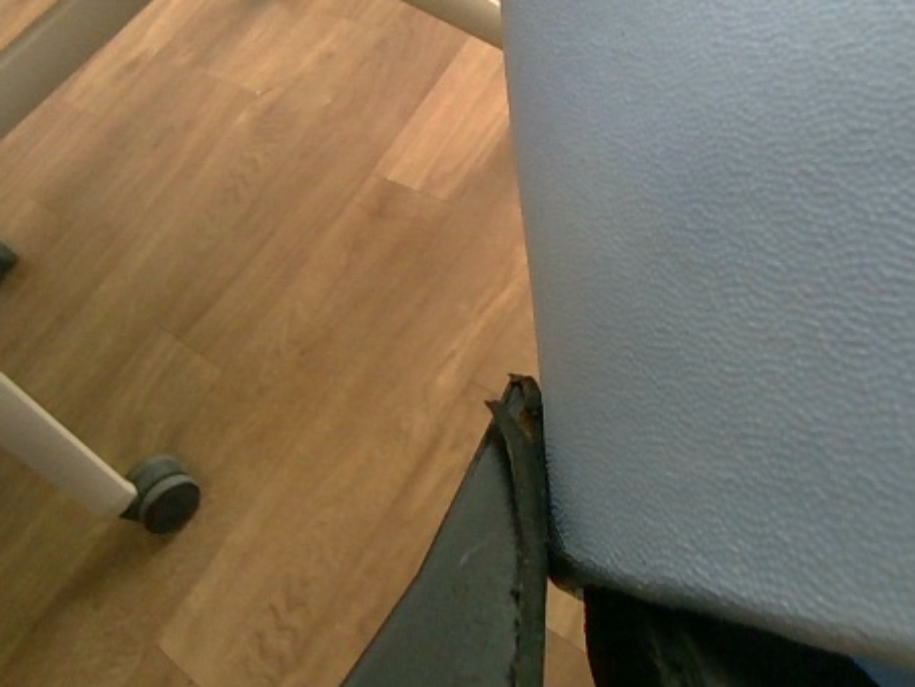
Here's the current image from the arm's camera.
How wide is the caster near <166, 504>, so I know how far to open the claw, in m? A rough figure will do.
0.05m.
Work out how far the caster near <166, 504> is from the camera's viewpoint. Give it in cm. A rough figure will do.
67cm.
